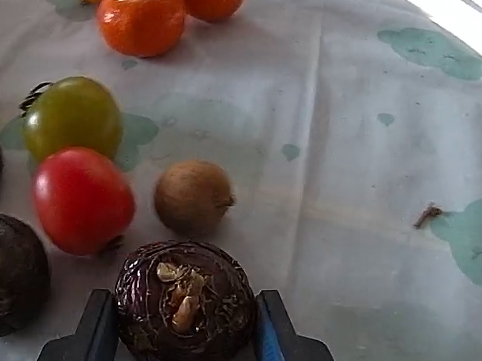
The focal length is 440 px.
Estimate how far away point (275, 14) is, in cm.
22.5
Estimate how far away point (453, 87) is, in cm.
18.6
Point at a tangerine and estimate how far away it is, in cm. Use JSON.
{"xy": [141, 18], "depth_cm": 18.6}
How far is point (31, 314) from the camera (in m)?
0.124
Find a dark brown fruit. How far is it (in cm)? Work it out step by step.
Location: (184, 299)
Edges: (118, 314), (256, 304)
Apparent span = sqrt((256 - 118)^2 + (314 - 304)^2) = 138 px
Physical span ≈ 3.7 cm
Depth = focal length * physical span / apparent span = 440 * 3.7 / 138 = 11.8 cm
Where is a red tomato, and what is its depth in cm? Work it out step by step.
Location: (85, 202)
Edges: (45, 158), (114, 238)
Apparent span = sqrt((114 - 45)^2 + (238 - 158)^2) = 106 px
Physical span ≈ 3.3 cm
Depth = focal length * physical span / apparent span = 440 * 3.3 / 106 = 13.7 cm
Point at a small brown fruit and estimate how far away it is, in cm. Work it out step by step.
Location: (192, 192)
Edges: (169, 228), (215, 164)
Apparent span = sqrt((215 - 169)^2 + (228 - 164)^2) = 79 px
Physical span ≈ 2.4 cm
Depth = focal length * physical span / apparent span = 440 * 2.4 / 79 = 13.4 cm
